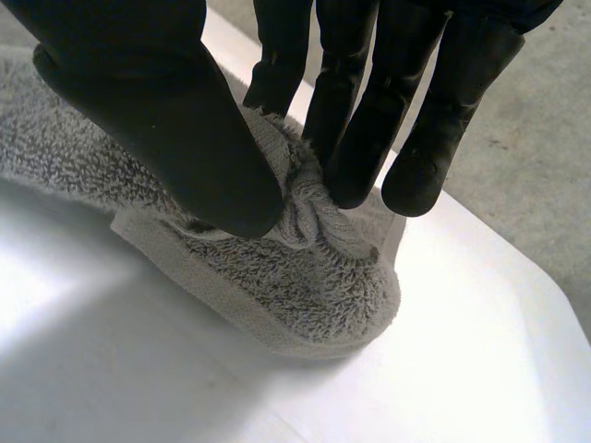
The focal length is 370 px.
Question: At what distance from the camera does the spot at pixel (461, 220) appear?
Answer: 56.6 centimetres from the camera.

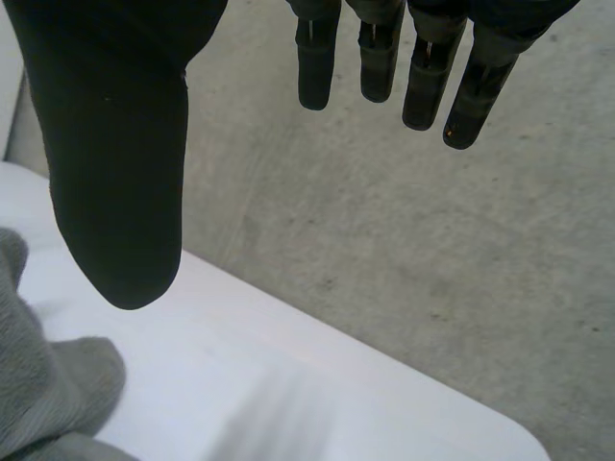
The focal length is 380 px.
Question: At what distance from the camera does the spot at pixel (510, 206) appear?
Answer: 62.6 centimetres from the camera.

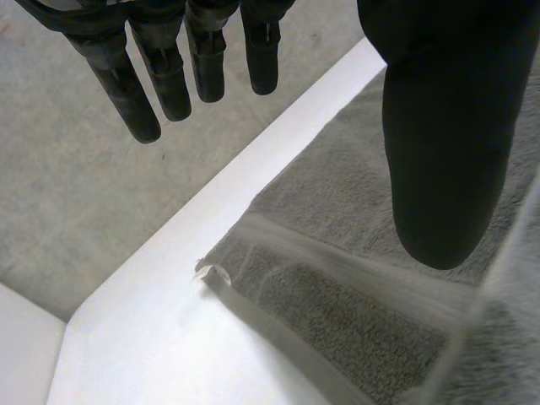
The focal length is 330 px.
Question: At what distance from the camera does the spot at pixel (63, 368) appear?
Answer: 49.2 centimetres from the camera.

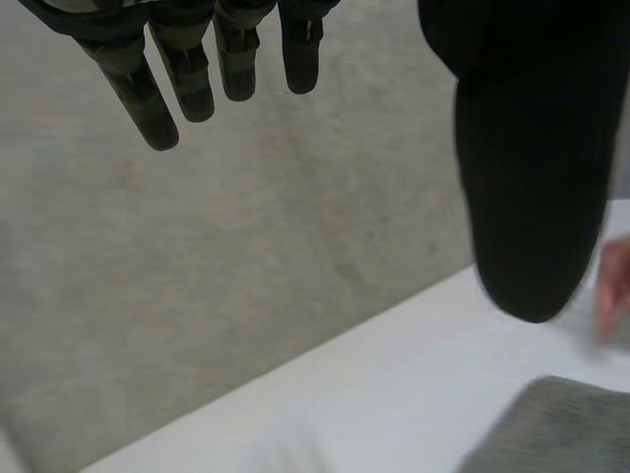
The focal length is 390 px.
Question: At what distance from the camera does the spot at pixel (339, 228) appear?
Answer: 71.8 centimetres from the camera.

